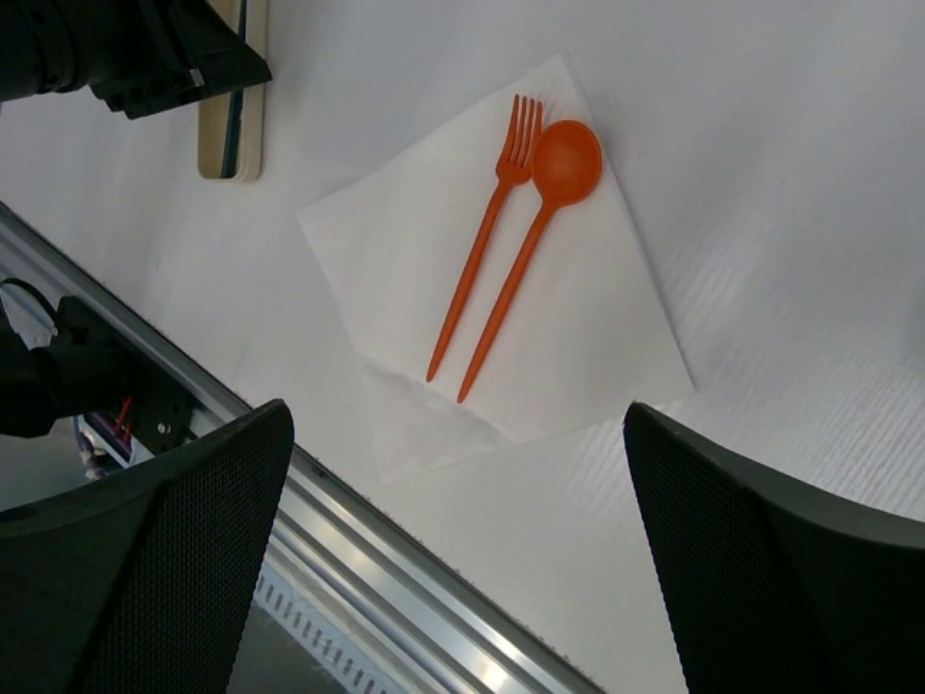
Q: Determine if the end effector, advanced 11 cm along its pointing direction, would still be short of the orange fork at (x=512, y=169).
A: yep
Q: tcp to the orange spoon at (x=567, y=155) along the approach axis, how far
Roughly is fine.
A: 19 cm
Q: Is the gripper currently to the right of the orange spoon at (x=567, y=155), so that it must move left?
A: nope
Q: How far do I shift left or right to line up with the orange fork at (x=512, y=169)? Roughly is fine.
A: right by 3 cm
